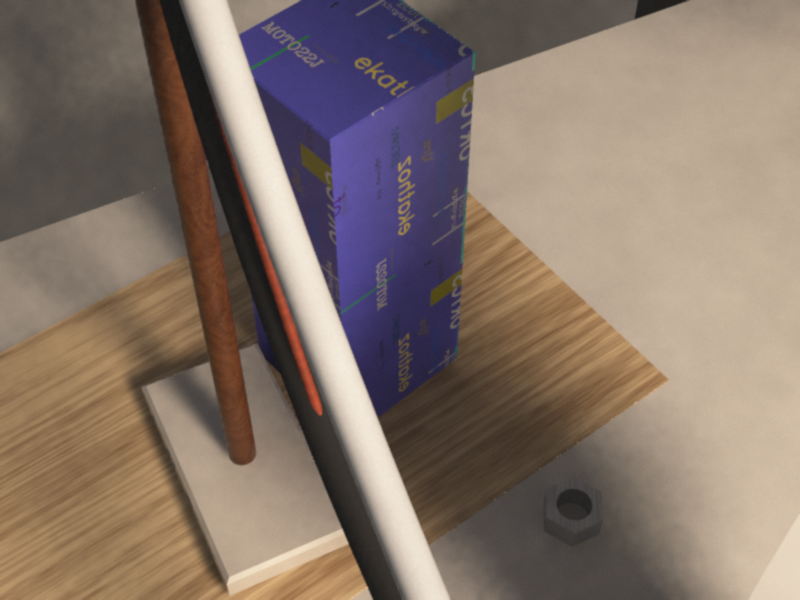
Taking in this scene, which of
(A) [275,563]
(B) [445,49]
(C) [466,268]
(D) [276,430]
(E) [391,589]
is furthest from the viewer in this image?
(C) [466,268]

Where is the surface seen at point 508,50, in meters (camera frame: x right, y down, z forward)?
(0.106, -0.243, 1.225)

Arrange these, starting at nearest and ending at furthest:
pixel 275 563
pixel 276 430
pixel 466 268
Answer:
pixel 275 563 < pixel 276 430 < pixel 466 268

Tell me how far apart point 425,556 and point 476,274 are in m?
0.362

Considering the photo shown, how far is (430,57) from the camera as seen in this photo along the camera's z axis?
0.481 meters

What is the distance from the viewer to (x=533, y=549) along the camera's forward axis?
579 mm

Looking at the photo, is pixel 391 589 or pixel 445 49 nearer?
pixel 391 589

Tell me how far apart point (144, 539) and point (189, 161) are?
8.79 inches

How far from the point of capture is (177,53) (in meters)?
0.353

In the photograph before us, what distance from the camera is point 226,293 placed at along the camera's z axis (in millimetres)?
493

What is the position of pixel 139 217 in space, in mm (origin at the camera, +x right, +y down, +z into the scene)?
(-146, -46, 706)

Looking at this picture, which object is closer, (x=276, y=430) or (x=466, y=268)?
(x=276, y=430)

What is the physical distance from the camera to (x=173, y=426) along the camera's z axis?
601 millimetres

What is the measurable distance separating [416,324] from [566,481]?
3.98 inches

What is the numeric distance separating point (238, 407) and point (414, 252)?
0.337 ft

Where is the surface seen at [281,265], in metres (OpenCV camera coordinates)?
(-0.031, -0.009, 0.328)

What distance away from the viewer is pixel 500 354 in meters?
0.646

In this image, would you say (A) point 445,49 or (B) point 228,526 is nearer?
(A) point 445,49

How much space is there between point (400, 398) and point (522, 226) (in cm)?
13.6

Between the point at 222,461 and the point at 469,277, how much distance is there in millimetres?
173

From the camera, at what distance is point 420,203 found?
0.524 meters

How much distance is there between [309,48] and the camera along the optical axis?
485mm

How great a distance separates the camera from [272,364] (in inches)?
25.15
